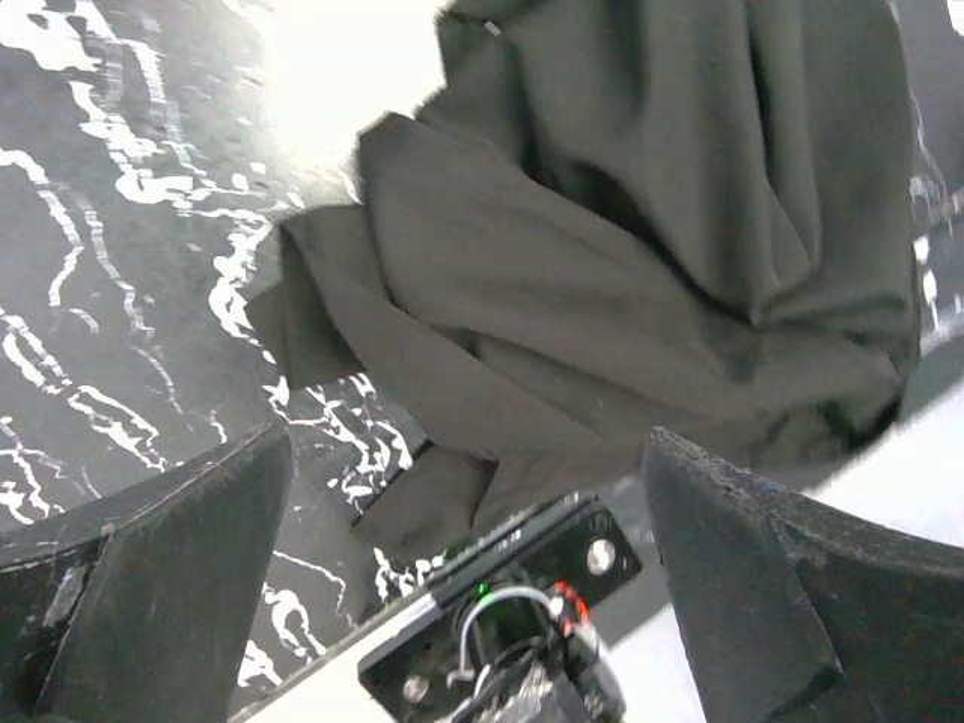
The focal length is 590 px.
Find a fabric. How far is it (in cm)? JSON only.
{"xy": [637, 226], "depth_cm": 25.3}
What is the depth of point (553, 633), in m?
0.322
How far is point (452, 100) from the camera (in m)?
0.272
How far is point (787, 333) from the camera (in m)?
0.239
